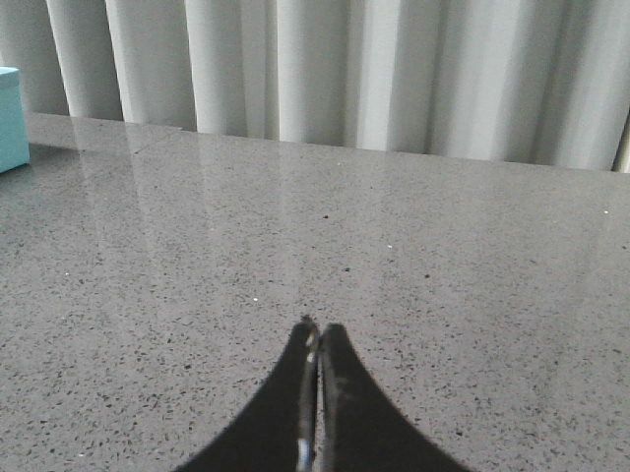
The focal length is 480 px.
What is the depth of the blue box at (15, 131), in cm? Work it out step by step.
Real size ≈ 10.7 cm
Endpoints: (15, 67), (15, 167)
Size in pixels = 167 - 67 = 100 px
Distance from the camera = focal length × real size / size in pixels = 480 × 10.7 / 100 = 51.4 cm
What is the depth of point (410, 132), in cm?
62.4
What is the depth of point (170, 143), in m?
0.641
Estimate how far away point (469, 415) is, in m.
0.248
